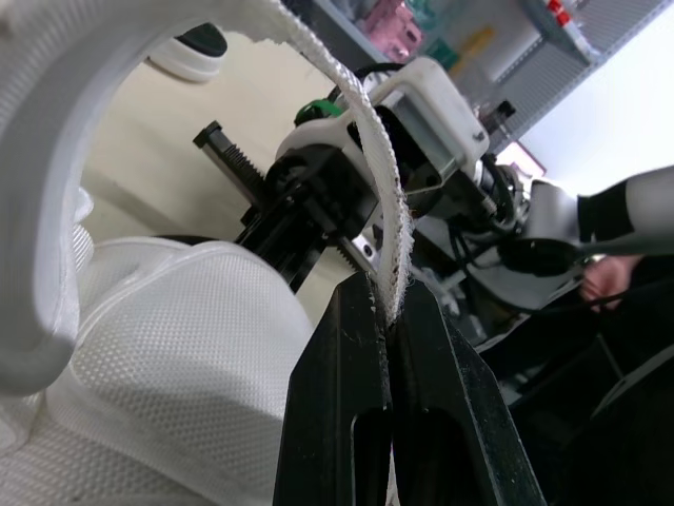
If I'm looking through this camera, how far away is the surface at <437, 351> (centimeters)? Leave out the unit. 6.5
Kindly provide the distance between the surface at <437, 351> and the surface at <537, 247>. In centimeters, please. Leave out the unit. 30.6
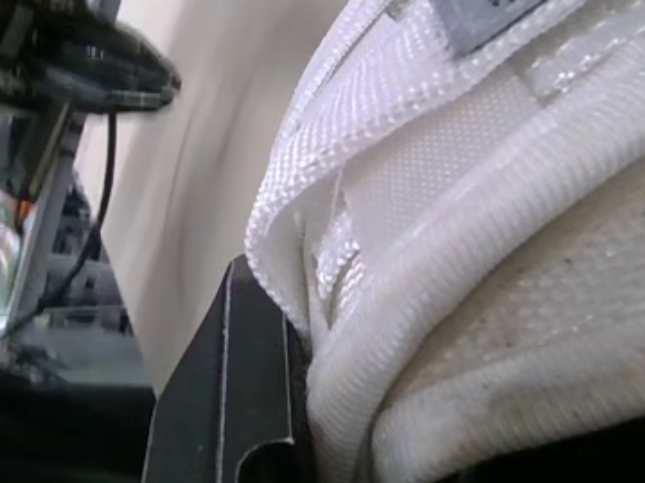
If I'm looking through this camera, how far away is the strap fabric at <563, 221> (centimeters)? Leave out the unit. 5.7
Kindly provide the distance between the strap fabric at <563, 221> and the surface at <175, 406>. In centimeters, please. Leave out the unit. 4.1
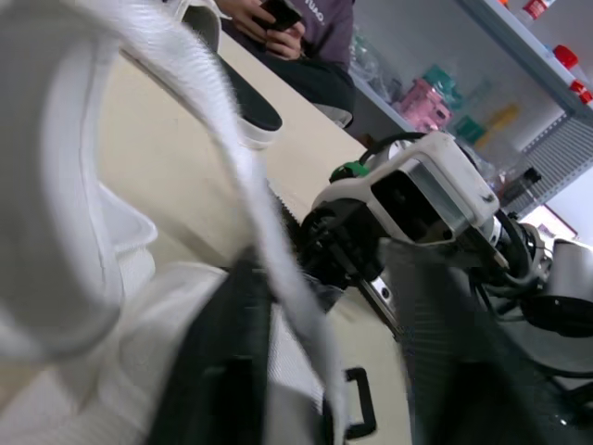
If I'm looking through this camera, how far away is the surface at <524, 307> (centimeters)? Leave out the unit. 32.4
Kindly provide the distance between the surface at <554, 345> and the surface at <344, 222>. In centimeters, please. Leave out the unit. 25.3
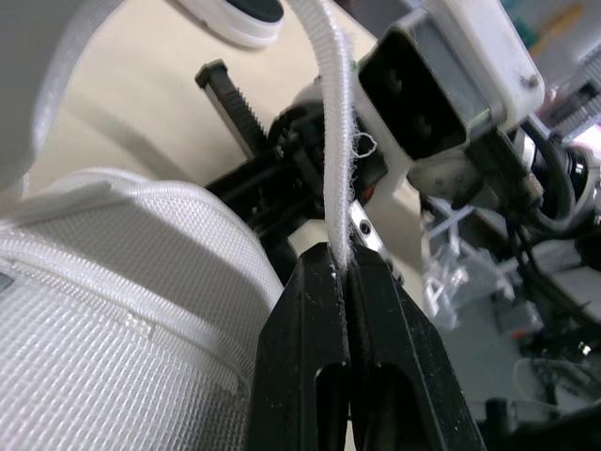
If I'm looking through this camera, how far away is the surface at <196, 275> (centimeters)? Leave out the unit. 9.4
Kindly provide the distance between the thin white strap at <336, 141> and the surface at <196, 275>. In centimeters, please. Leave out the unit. 4.8
